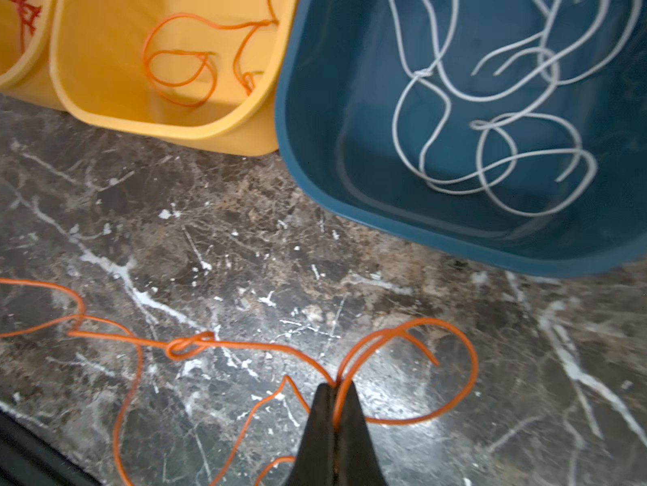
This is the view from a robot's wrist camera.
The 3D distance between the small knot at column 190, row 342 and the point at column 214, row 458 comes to 8 cm.
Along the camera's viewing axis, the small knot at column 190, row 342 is 22 cm out.
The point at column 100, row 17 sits 19 cm from the camera.
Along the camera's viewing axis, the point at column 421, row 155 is 16 cm out.
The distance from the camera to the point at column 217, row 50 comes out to 22 cm.
